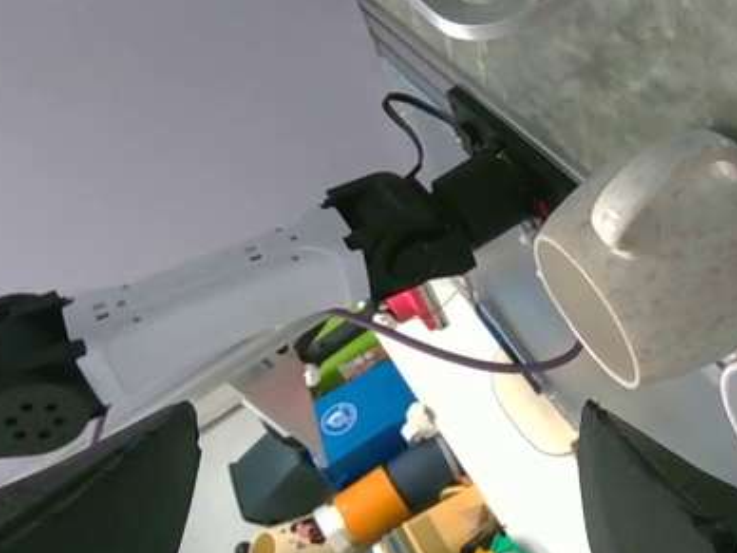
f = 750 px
Question: What's the lateral misalignment of the cream mug @ (665, 263) relative to the jaws?
(a) right by 9.9 cm
(b) left by 9.9 cm
Answer: a

Question: Camera-to-cream mug @ (665, 263) range?
(a) 6.2 cm
(b) 2.9 cm
(c) 27.7 cm
(d) 13.1 cm
Answer: c

